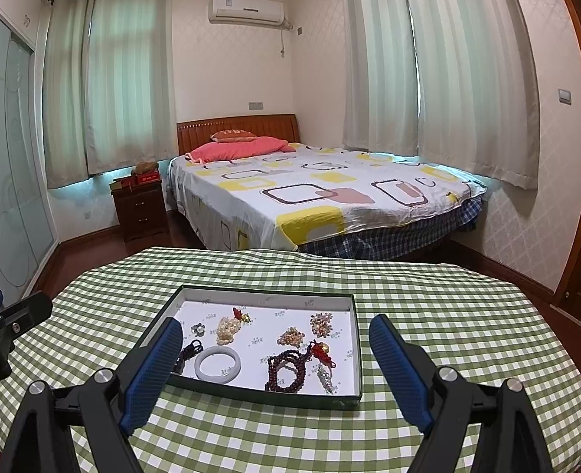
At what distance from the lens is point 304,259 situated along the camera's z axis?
0.681 meters

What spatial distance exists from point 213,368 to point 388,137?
1.992 meters

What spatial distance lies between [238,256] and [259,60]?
9.108 feet

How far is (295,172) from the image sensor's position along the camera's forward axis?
1.350 metres

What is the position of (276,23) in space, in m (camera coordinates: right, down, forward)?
(-0.113, -2.489, 2.354)

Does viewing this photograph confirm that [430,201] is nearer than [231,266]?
No

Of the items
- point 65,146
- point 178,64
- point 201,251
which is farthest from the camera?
point 178,64

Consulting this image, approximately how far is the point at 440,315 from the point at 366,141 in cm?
193.3

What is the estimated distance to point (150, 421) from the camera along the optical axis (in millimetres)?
248

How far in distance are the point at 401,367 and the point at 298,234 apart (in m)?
0.659

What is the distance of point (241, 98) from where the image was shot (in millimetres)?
2598

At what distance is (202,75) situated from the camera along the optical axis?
7.462ft

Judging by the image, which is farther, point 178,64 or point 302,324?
point 178,64

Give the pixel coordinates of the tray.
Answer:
(351, 343)

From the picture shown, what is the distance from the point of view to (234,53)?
2.350 metres

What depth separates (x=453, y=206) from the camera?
117.1cm

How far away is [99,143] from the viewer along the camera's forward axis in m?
1.839

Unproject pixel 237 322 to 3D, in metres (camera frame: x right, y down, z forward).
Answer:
(-0.089, 0.146, 0.427)
